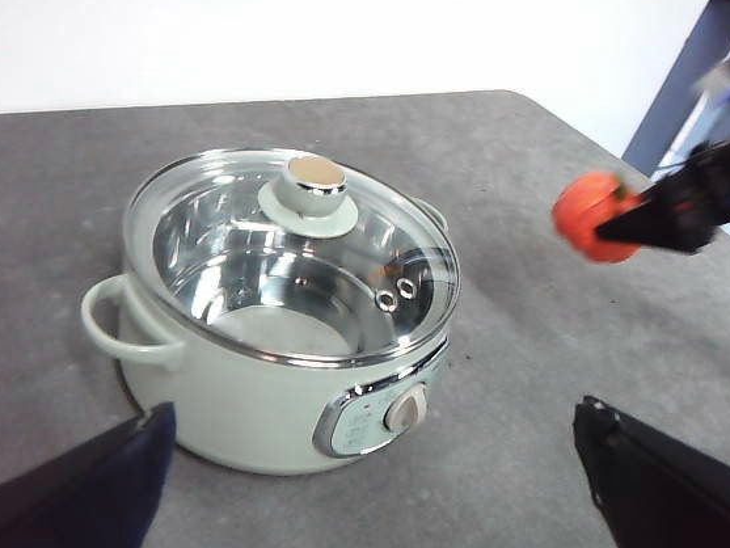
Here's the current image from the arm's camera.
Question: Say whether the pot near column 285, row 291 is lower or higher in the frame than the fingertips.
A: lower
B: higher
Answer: B

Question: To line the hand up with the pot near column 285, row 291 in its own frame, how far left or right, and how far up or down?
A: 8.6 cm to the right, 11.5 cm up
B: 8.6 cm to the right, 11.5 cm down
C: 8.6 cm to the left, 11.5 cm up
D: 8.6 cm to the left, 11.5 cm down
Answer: D

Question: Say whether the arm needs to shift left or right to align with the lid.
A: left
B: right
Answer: A

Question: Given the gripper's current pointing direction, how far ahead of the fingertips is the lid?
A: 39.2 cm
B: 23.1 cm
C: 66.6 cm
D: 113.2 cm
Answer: A

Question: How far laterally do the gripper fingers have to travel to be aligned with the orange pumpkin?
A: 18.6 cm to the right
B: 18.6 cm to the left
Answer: A

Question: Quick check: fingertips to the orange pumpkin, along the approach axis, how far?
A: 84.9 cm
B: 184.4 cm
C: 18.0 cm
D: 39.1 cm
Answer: D

